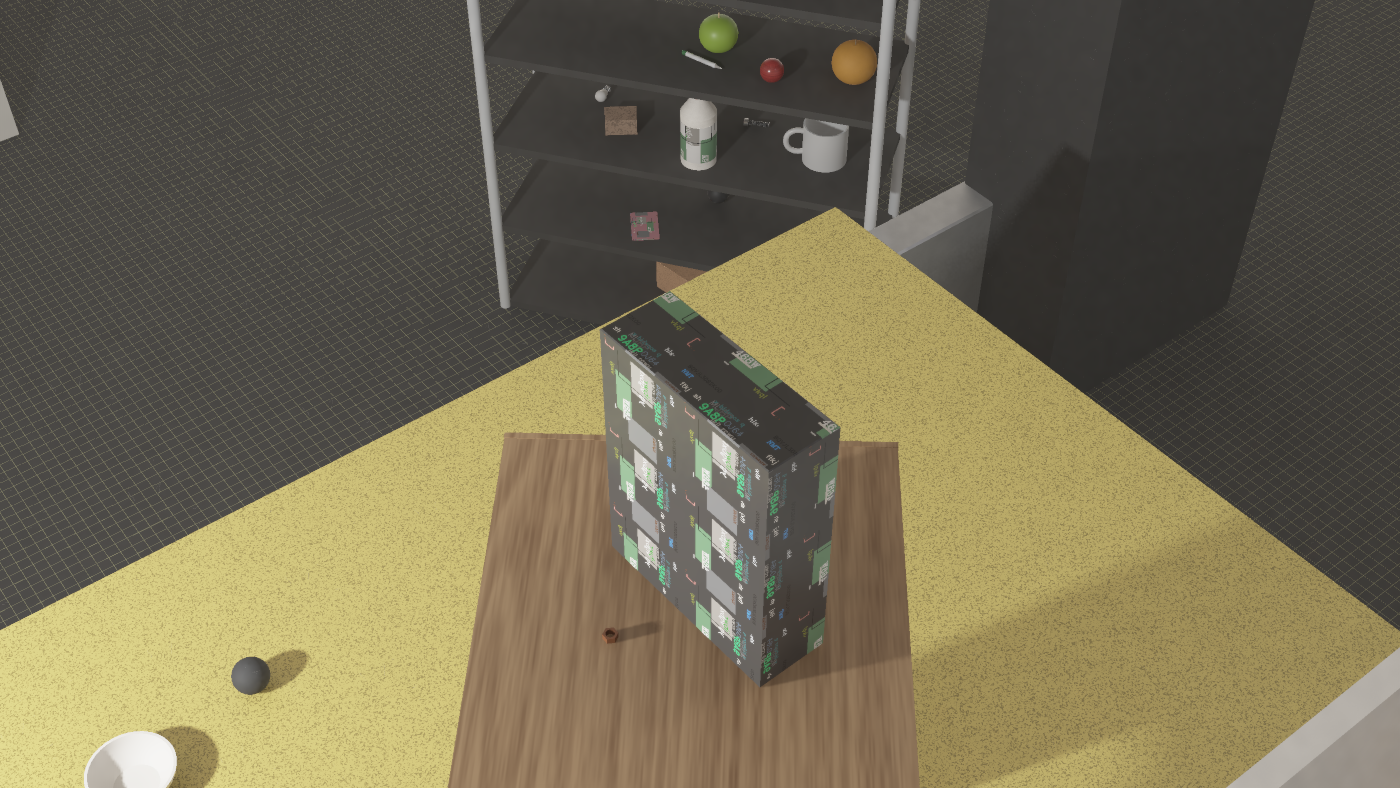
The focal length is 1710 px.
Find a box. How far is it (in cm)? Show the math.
Pixel: (719, 484)
Edges: (602, 368), (827, 583)
Size in pixels = √((827 − 602)² + (583 − 368)²) = 311 px
True size ≈ 20.3 cm
Distance from the camera = focal length × true size ÷ size in pixels = 1710 × 20.3 ÷ 311 = 111.6 cm
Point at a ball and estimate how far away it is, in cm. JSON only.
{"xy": [250, 675], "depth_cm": 177.2}
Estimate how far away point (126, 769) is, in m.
1.728
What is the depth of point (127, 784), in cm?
171.5
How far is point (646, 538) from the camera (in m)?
1.173
